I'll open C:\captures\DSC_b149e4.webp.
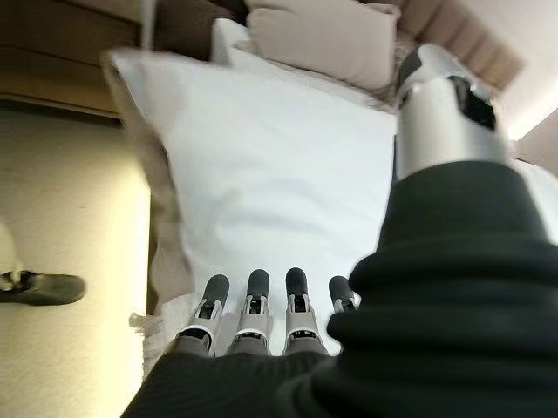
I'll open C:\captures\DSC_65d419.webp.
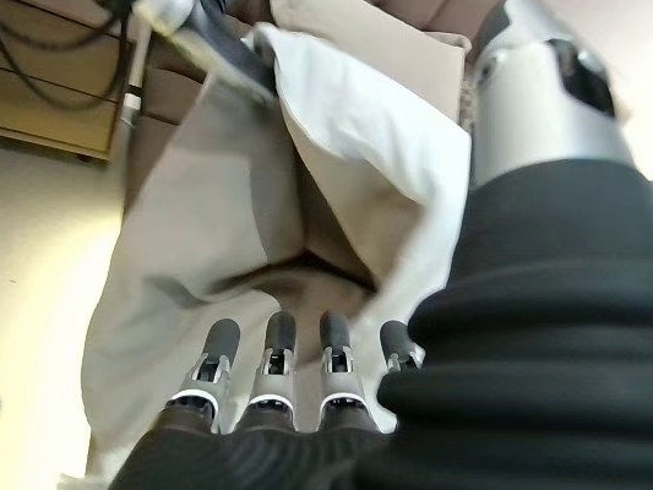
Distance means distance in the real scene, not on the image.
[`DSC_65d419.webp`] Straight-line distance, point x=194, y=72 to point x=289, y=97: 0.860 meters.
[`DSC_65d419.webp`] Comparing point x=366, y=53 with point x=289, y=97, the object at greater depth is point x=366, y=53.
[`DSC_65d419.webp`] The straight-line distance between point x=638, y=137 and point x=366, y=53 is 2.063 meters.
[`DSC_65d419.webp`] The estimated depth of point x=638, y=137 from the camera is 2.182 meters.
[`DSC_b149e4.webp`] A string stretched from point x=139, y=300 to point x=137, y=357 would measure 0.117 meters.
